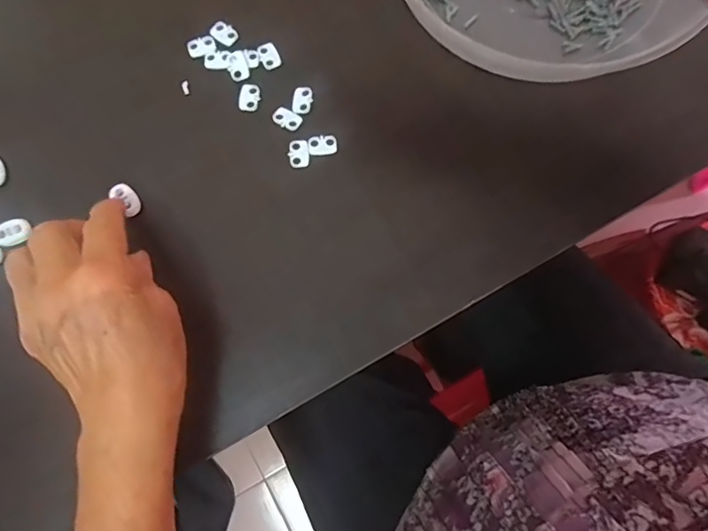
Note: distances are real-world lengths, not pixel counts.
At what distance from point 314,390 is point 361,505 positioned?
8.00 inches

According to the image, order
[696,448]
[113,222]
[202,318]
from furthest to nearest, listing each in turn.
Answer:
[202,318] → [113,222] → [696,448]

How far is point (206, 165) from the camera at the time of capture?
0.563m

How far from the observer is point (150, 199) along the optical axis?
21.29 inches

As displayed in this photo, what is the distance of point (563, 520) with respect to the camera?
262 mm

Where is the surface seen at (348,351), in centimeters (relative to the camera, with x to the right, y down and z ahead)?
(-0.7, 11.0, 63.8)

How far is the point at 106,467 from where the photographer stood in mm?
234

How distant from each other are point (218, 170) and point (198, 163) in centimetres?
2.3

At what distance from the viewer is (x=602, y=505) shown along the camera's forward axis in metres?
0.249

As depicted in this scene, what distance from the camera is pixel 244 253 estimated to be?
1.966 feet

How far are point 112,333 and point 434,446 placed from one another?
1.104 ft

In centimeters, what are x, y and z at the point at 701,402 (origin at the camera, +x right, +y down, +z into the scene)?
(25.3, 10.0, 36.2)

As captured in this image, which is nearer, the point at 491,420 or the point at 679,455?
the point at 679,455

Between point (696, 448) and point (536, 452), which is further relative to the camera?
point (536, 452)

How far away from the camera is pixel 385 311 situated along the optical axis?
0.644m

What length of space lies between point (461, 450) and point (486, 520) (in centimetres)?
8.7

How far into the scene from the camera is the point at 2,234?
31.0 centimetres

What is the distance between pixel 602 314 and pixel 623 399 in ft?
0.453

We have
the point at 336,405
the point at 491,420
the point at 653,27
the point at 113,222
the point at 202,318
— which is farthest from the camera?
the point at 202,318

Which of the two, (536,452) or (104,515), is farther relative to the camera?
(536,452)

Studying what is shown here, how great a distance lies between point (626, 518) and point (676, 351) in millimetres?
275

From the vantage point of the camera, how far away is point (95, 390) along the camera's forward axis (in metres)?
0.237

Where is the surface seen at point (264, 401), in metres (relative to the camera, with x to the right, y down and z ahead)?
(-0.107, 0.161, 0.591)
